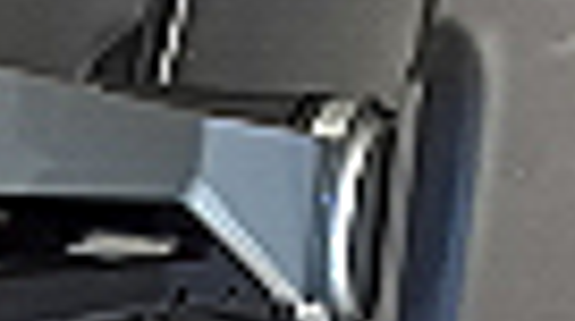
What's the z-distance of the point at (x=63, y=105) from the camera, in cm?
approx. 20.7 centimeters

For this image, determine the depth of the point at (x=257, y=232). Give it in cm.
approx. 29.9 centimeters

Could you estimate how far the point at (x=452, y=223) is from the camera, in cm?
approx. 38.2 centimeters

